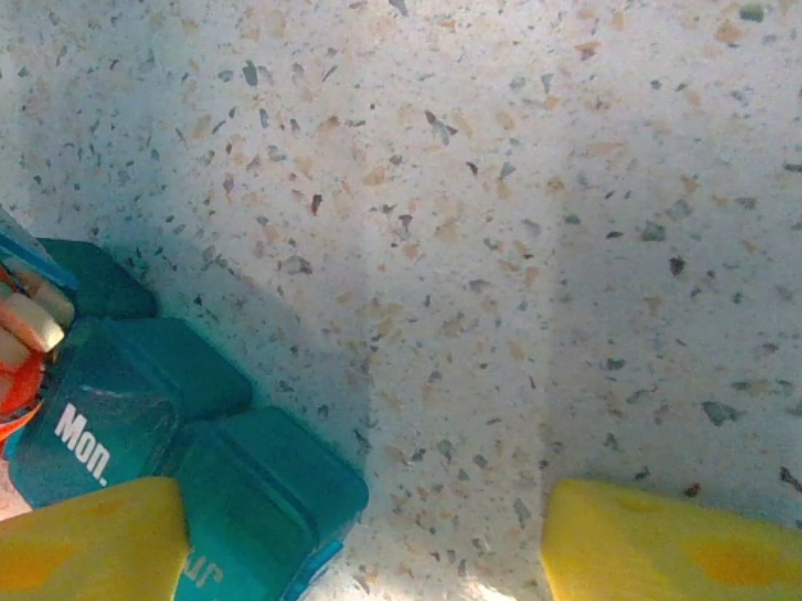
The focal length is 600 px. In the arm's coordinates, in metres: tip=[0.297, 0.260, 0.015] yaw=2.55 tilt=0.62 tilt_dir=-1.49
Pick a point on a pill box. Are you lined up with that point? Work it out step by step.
Pill box: pixel (252, 484)
Where the gripper would land if it went straight down: (394, 484)
Error right in the image ≈ -0.016 m
Error up in the image ≈ 0.004 m
Image right, in the arm's axes = (cos(yaw), sin(yaw)) = (cos(2.55), sin(2.55)) = (-0.830, 0.558)
Image up, in the arm's axes = (-sin(yaw), cos(yaw)) = (-0.558, -0.830)
Move = error right · image right + error up · image up = -0.016 · (-0.830, 0.558) + 0.004 · (-0.558, -0.830) = (0.011, -0.012) m
Target = tip + move = (0.297, 0.260) + (0.011, -0.012) = (0.308, 0.248) m
Length of the move = √(0.011² + (-0.012)²) = 0.016 m
Lined up (within 0.02 m)? 0.016 < 0.02, so yes
